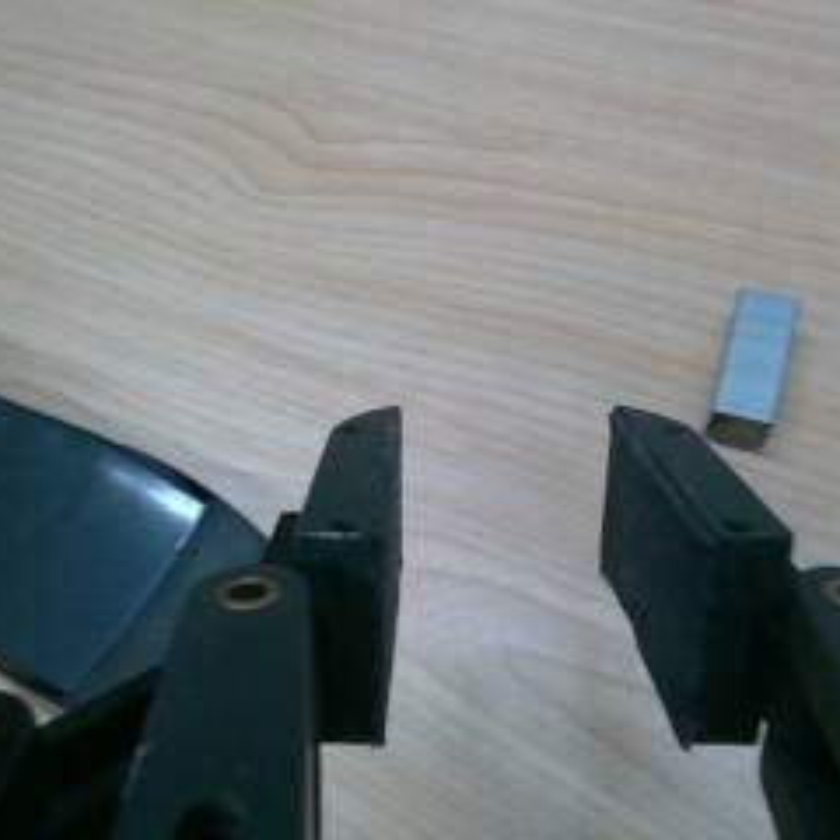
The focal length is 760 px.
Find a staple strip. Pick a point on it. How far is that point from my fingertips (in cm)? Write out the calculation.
Where the fingertips would meet: at (499, 463), depth ≈ 11.2 cm
Staple strip: at (757, 365), depth ≈ 16.0 cm
Forward = object depth - fingertip depth = 16.0 - 11.2 = 4.8 cm
Right of the fingertips ≈ 5.8 cm
Down from the fingertips ≈ -1.8 cm
Total distance = √(forward² + right² + down²) = √(4.8² + 5.8² + (-1.8)²) = 7.7 cm
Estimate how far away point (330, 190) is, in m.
0.22
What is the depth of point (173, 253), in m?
0.22
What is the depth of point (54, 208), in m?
0.24
